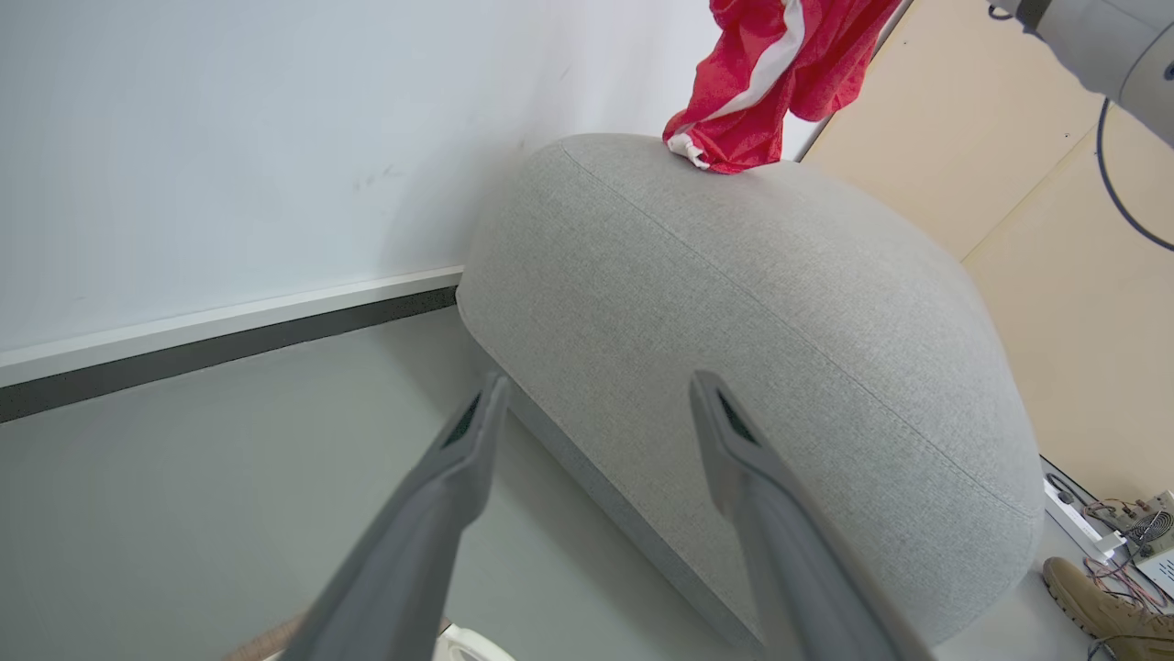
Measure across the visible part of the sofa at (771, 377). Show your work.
Physical span ≈ 51.4 cm
Opposite edges: (554, 143), (988, 610)
Apparent span = √((988 - 554)² + (610 - 143)²) = 638 px
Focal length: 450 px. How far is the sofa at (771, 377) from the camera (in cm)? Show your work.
Depth = focal length · physical span / apparent span = 450 · 51.4 / 638 = 36.3 cm
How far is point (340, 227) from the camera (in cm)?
46.9
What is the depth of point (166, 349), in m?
0.411
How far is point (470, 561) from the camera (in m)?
0.432
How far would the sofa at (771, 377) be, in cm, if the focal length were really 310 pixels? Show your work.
Depth = focal length · physical span / apparent span = 310 · 51.4 / 638 = 25.0 cm
